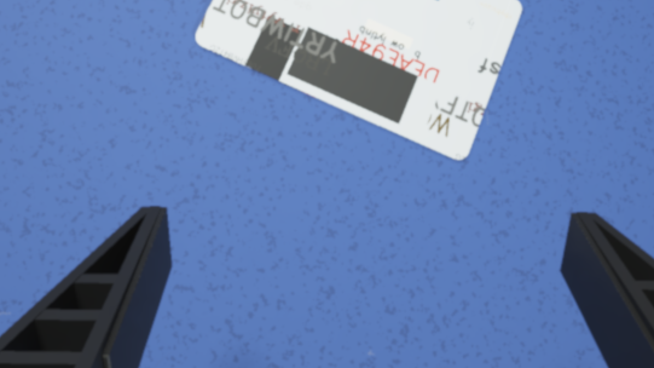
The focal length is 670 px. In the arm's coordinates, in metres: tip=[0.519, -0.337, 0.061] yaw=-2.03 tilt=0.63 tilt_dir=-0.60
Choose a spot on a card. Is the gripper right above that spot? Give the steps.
Card: at (362, 24)
Spot straight below the gripper: (334, 239)
Offset right in the picture ≈ 0.008 m
Offset up in the picture ≈ 0.062 m
Picture right, in the arm's axes = (cos(yaw), sin(yaw)) = (cos(-2.03), sin(-2.03)) = (-0.443, -0.896)
Picture up, in the arm's axes = (-sin(yaw), cos(yaw)) = (0.896, -0.443)
Move = offset right × picture right + offset up × picture up = 0.008 × (-0.443, -0.896) + 0.062 × (0.896, -0.443) = (0.052, -0.035) m
Goal = tip + move = (0.519, -0.337) + (0.052, -0.035) = (0.571, -0.372) m
Length of the move = √(0.052² + (-0.035)²) = 0.063 m
Lined up (within 0.02 m)? 0.063 ≥ 0.02, so no
